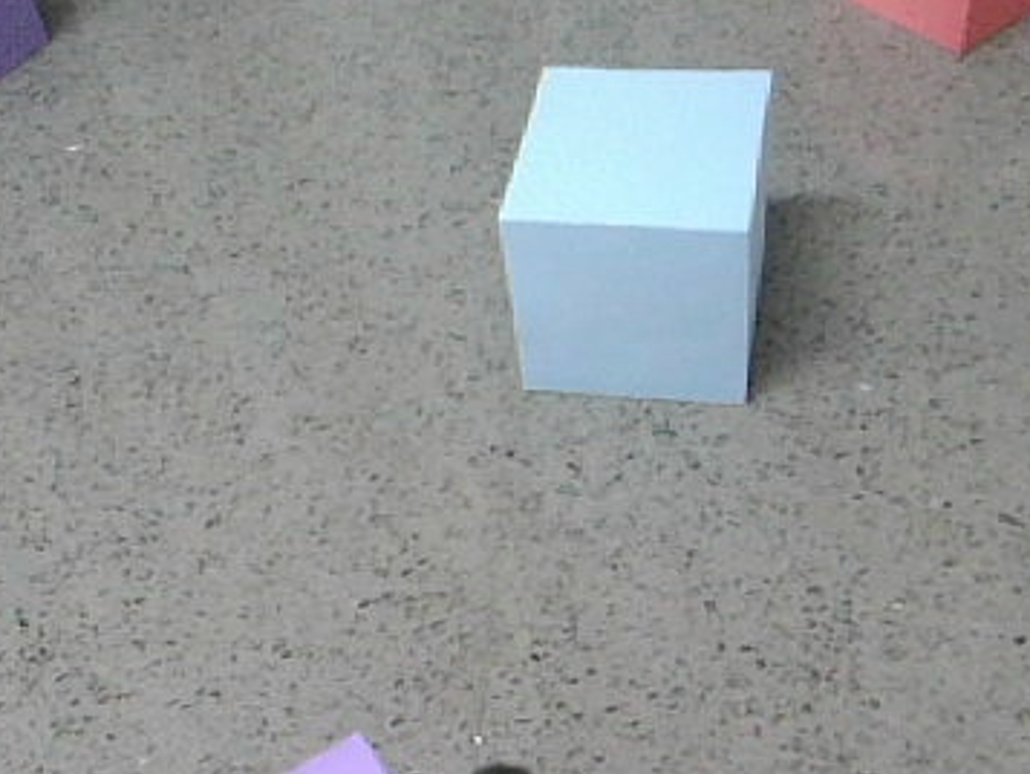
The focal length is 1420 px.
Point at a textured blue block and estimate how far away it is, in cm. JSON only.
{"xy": [630, 212], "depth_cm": 33.4}
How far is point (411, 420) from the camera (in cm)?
38.3
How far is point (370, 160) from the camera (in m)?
0.455
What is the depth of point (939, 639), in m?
0.321
